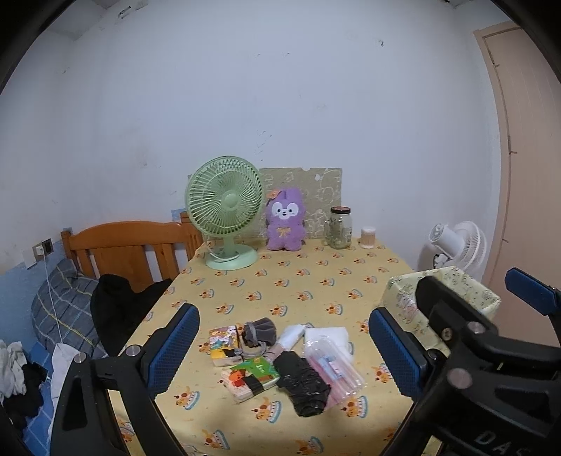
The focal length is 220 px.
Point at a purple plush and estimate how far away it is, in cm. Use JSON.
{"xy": [285, 211], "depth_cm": 74.2}
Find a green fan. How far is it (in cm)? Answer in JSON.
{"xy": [224, 192], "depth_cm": 51.8}
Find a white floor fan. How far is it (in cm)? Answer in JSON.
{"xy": [462, 244], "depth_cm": 68.1}
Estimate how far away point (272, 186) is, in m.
0.795
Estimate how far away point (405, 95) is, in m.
0.650
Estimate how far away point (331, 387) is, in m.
0.233
